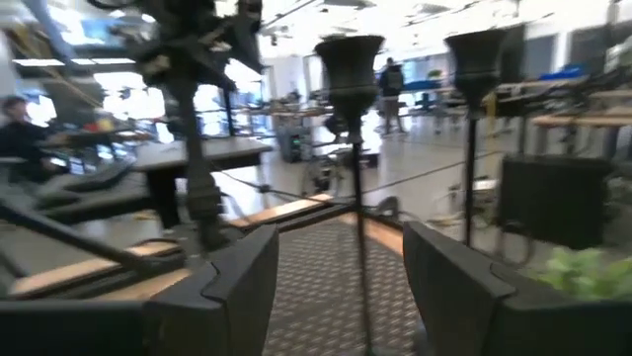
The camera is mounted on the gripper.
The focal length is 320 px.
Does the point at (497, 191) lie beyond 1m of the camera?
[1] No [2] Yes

2

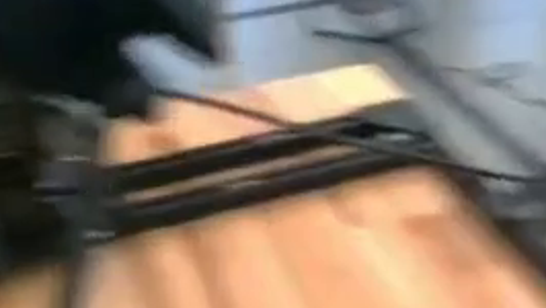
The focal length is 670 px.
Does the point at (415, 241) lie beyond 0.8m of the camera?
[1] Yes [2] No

2

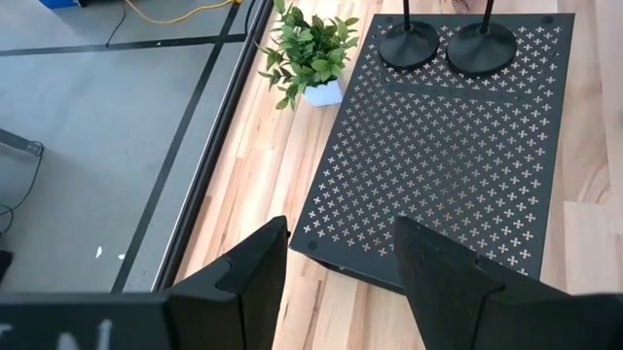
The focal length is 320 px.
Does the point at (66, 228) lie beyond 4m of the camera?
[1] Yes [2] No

2

